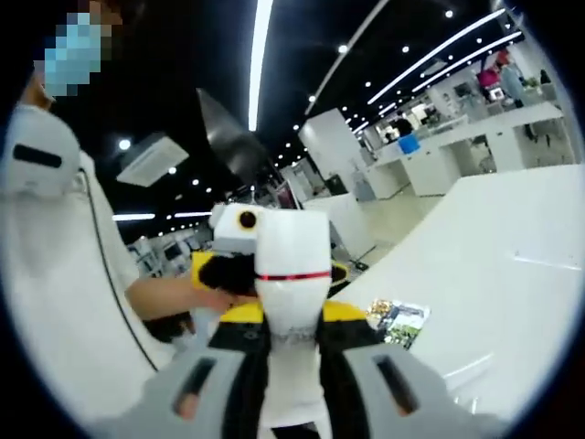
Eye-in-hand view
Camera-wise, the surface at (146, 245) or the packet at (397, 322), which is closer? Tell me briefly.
That would be the packet at (397, 322).
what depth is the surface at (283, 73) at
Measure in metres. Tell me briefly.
About 2.42 meters.
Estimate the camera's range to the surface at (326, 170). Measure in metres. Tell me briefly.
Close to 4.85 meters.
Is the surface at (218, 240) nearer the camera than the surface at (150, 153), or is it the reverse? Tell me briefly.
The surface at (218, 240) is the nearer one.
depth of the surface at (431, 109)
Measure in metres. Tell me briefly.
It's about 3.88 meters away.
